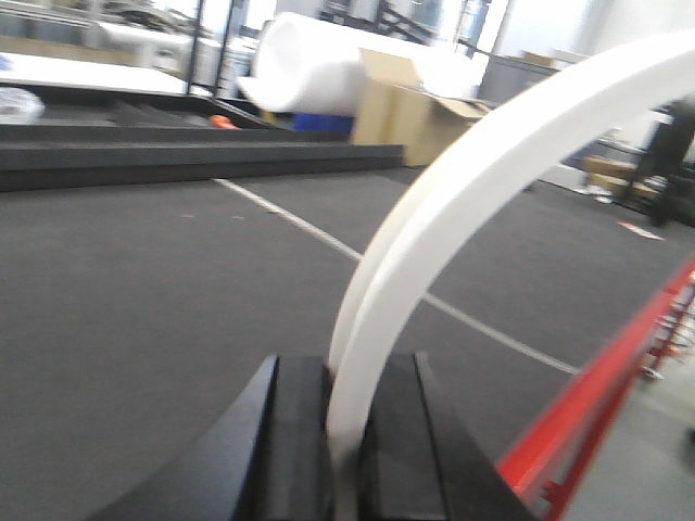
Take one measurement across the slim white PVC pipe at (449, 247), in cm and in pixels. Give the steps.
Real size ≈ 8.3 cm
Edges: (332, 372), (647, 38)
Apparent size = √((647 − 332)² + (372 − 38)²) = 459 px
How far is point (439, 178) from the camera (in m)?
0.10
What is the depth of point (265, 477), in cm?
8.5
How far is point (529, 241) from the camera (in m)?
1.36
